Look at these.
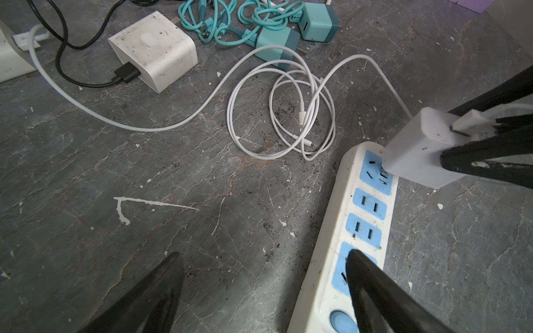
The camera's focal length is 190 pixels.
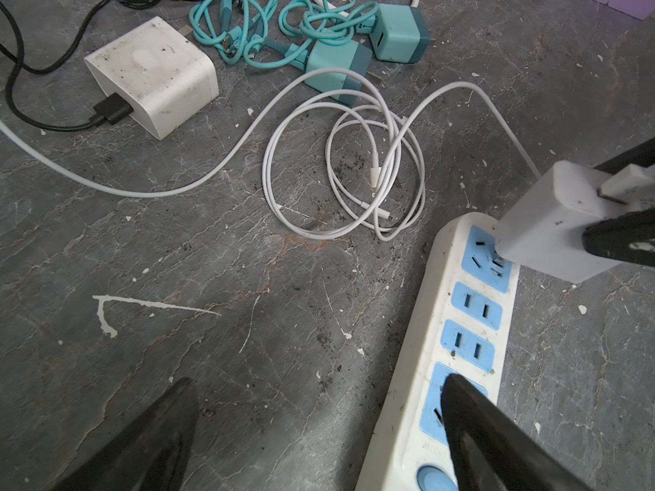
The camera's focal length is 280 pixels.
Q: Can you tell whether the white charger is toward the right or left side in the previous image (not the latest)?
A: left
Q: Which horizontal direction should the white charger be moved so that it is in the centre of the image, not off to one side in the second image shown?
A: right
